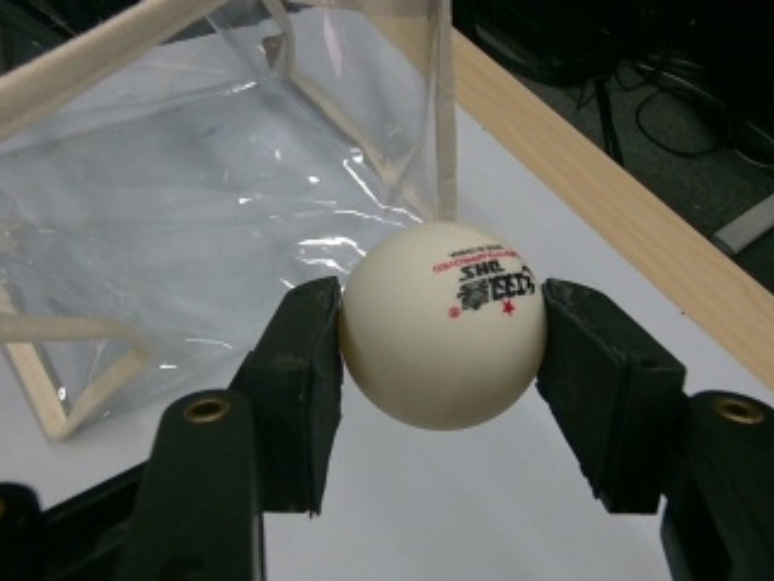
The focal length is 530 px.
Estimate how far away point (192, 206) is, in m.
0.33
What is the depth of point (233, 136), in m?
0.37
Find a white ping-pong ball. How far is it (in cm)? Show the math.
Position in the image: (443, 306)
Endpoints: (339, 325), (545, 325)
Span in pixels = 545 - 339 = 206 px
True span ≈ 3.4 cm
Distance from the camera = focal length · true span / span in pixels = 530 · 3.4 / 206 = 8.7 cm
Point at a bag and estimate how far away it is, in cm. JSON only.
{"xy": [143, 185], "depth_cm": 33.7}
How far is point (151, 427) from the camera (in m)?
0.26
